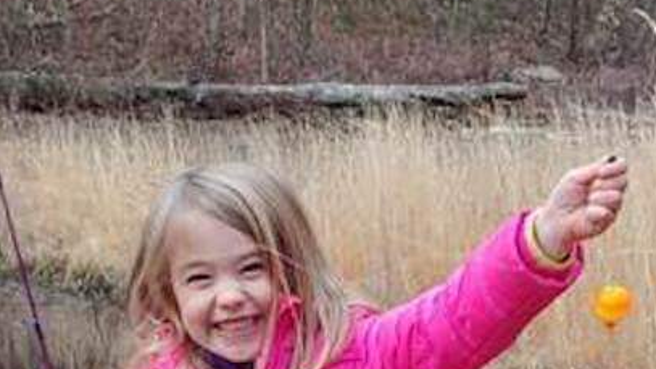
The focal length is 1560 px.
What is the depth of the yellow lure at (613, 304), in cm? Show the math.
Opposite edges: (613, 284), (613, 328)
Actual size ≈ 8.7 cm
Size in pixels = 328 − 284 = 44 px
Distance from the camera = focal length × actual size / size in pixels = 1560 × 8.7 / 44 = 308.5 cm
